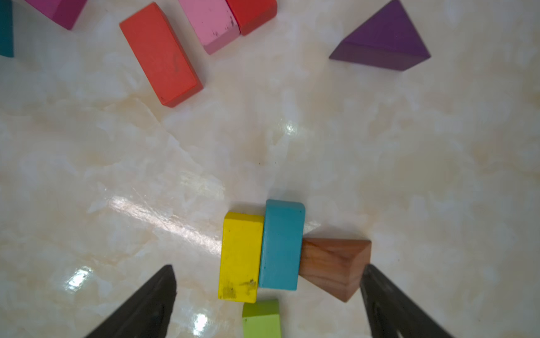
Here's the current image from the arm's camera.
I want to know how far the surface at (395, 269) is from the surface at (499, 150). Give it in cm. No need to be exact. Just the number.
=> 12
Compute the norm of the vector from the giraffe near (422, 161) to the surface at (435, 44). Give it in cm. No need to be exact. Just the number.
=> giraffe not found
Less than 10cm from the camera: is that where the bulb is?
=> can't see any bulb
How far off is the teal brick near (281, 244) from the surface at (391, 271), in cm? No need to be exact. Just the number.
=> 10
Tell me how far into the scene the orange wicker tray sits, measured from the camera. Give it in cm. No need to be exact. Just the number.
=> no orange wicker tray in this image
Where in the image do you see a yellow brick, and how far from the camera (in cm)?
=> (241, 257), 16cm
